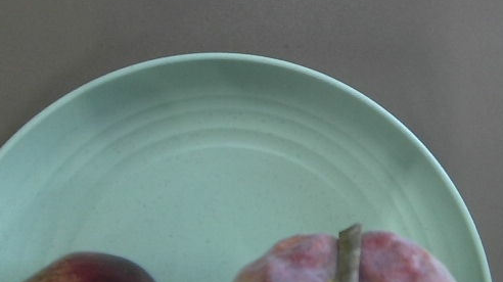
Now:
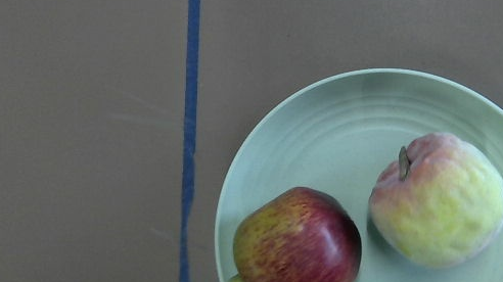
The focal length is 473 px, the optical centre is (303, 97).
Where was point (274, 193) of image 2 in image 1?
[47, 256]
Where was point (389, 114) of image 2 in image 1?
[234, 124]
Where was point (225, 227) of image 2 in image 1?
out of view
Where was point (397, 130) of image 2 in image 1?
[249, 148]
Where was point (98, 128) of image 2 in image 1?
out of view
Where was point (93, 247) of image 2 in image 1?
out of view
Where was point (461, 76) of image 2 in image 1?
[340, 66]
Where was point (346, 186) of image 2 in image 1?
[167, 237]
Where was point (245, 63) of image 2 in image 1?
[3, 42]
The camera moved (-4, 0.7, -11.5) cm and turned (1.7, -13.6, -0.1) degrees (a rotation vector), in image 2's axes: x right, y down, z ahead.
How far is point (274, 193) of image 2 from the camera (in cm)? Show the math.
Match in image 1: (47, 256)
Lens distortion: small
Without the rotation = (47, 256) rotated by (-1.7, 13.6, 0.1) degrees = (176, 256)
Shift in x = 176 - 274 = -98 px
Pixels from centre = 176 - 303 = -127 px
Depth = (focal length * move right - pixels from centre * move ahead) / shift = (473 * (-4) - (-127) * (-11.5)) / (-98) = (-1892 - 1460.5) / (-98) = -3352.5 / (-98) = 34.2 cm
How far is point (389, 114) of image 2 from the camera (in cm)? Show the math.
Match in image 1: (234, 124)
Lens distortion: small
Without the rotation = (234, 124) rotated by (-1.7, 13.6, 0.1) degrees = (347, 138)
Shift in x = 347 - 389 = -42 px
Pixels from centre = 347 - 303 = 44 px
Depth = (focal length * move right - pixels from centre * move ahead) / shift = (473 * (-4) - 44 * (-11.5)) / (-42) = (-1892 - (-506)) / (-42) = -1386 / (-42) = 33.0 cm
